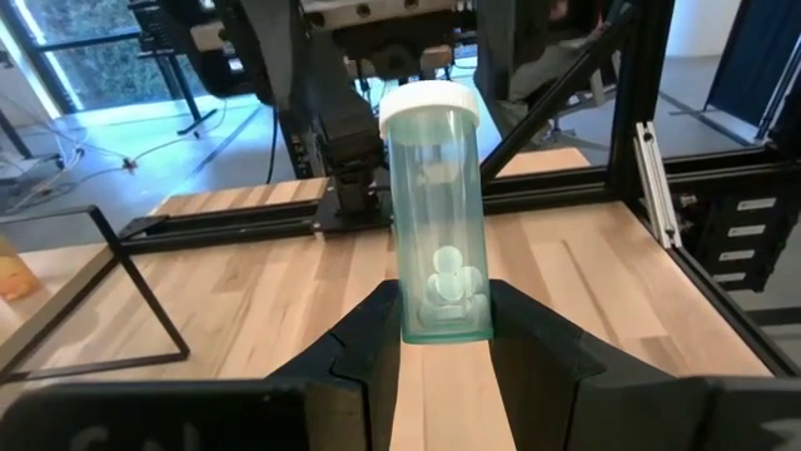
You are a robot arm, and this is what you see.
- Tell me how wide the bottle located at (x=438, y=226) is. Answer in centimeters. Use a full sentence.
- The estimated width of the bottle located at (x=438, y=226) is 2.3 cm.
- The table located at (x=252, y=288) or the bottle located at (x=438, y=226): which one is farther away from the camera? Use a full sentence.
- Of the table located at (x=252, y=288) and the bottle located at (x=438, y=226), the more distant from the viewpoint is the table.
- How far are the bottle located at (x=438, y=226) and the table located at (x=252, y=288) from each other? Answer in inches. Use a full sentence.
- The vector from the bottle located at (x=438, y=226) to the table located at (x=252, y=288) has a length of 17.7 in.
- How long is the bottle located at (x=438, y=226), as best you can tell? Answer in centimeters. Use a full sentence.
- The longest measurement of the bottle located at (x=438, y=226) is around 6.5 cm.
